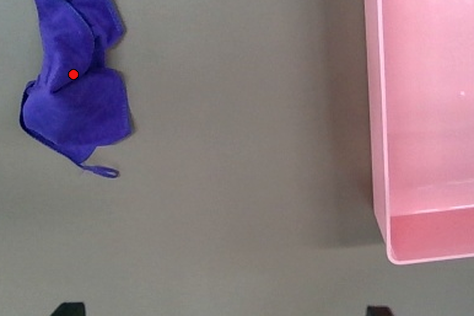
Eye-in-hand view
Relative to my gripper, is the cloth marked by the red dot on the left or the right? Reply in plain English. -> Relative to the end effector, the cloth marked by the red dot falls on the left.
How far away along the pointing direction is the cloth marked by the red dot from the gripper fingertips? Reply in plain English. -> Along the gripper's pointing direction, the cloth marked by the red dot lies ahead of the fingertips by 14 inches.
